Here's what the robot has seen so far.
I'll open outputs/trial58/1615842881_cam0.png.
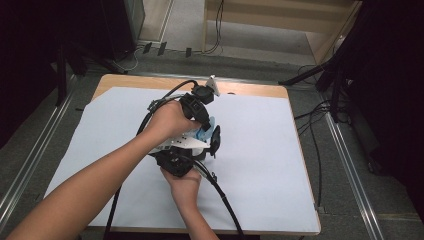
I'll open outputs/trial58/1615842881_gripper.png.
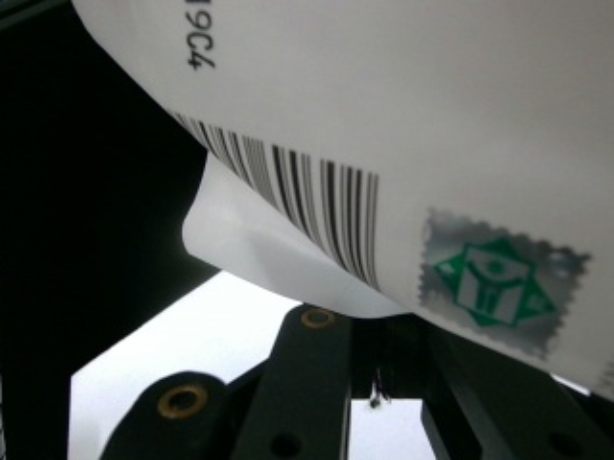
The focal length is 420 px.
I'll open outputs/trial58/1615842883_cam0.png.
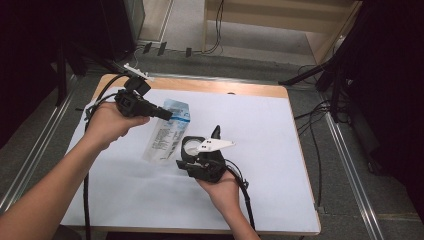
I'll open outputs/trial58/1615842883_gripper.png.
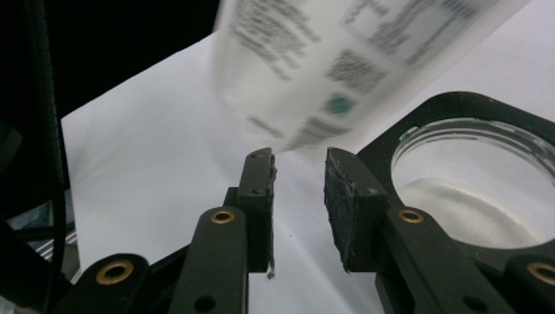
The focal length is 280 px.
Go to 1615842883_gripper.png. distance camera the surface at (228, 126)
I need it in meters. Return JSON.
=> {"estimate_m": 0.277}
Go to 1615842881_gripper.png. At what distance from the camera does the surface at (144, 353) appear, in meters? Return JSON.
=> {"estimate_m": 0.314}
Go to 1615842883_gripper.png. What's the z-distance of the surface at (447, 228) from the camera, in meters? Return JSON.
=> {"estimate_m": 0.165}
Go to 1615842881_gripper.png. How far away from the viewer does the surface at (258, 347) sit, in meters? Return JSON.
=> {"estimate_m": 0.262}
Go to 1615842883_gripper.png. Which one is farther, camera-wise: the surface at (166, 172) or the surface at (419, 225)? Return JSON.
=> {"estimate": "surface at (166, 172)"}
